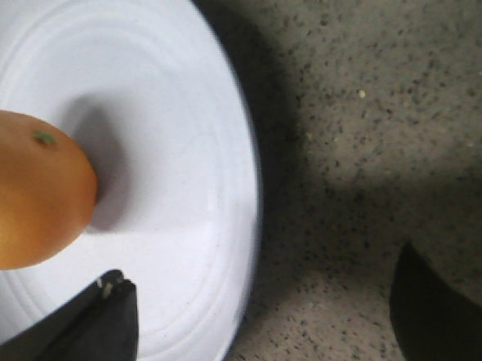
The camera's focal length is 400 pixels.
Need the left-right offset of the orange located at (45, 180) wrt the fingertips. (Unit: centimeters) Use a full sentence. For the fingers to line up with the orange located at (45, 180), the hand should shift 9 cm to the left.
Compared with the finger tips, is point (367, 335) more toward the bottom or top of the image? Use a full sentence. Point (367, 335) is nearer the bottom of the image than the finger tips.
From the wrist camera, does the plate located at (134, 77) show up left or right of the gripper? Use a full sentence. To bring the tool in line with the plate located at (134, 77), nudge it left.
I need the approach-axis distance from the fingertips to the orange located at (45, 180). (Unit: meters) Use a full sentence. Only counting the approach direction, the orange located at (45, 180) is forward of the fingertip plane by 0.06 m.
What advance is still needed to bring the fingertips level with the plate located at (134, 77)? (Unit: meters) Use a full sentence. Counting only the direction the gripper points, the plate located at (134, 77) is ahead of the jaw tips by 0.11 m.
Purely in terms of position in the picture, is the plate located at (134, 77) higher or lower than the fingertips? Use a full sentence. In the picture, the plate located at (134, 77) appears higher than the fingertips.
